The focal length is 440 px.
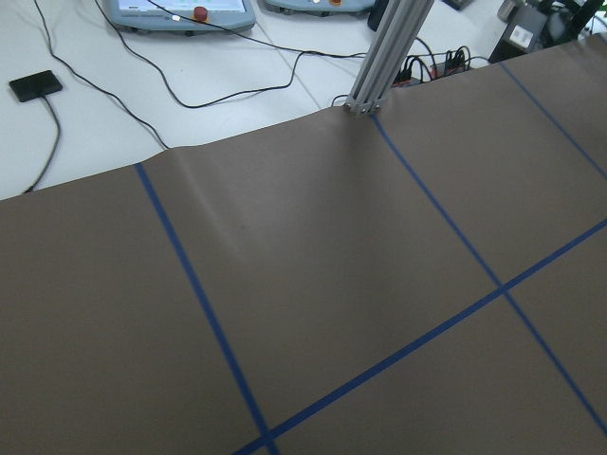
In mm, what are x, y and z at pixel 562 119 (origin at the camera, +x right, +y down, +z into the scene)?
(541, -229, 915)

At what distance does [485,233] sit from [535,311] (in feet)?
0.450

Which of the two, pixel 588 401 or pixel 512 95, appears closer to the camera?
pixel 588 401

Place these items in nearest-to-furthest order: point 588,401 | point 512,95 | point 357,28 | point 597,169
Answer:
point 588,401 < point 597,169 < point 512,95 < point 357,28

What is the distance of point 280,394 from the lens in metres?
0.504

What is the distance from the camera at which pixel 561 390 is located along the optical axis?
0.595 meters

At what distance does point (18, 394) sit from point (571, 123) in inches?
41.10

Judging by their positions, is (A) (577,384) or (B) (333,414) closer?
(B) (333,414)

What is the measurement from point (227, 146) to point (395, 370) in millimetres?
399

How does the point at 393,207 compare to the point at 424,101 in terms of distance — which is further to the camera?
the point at 424,101

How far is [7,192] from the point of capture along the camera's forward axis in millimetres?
650

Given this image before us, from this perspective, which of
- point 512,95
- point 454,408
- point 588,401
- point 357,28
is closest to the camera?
point 454,408

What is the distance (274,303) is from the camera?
55.9 centimetres

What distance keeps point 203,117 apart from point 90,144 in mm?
202

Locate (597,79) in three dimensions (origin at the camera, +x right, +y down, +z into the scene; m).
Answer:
(0.695, -0.355, 1.032)

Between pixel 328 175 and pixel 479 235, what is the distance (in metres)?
0.258

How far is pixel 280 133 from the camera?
707 millimetres

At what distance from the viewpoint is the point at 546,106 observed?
3.033ft

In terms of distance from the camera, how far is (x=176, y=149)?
642 millimetres

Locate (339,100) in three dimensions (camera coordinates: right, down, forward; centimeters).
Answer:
(7.5, -27.2, 93.1)

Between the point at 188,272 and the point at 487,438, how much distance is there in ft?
1.381

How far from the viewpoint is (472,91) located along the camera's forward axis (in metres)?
0.888

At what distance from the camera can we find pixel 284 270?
58.6 centimetres
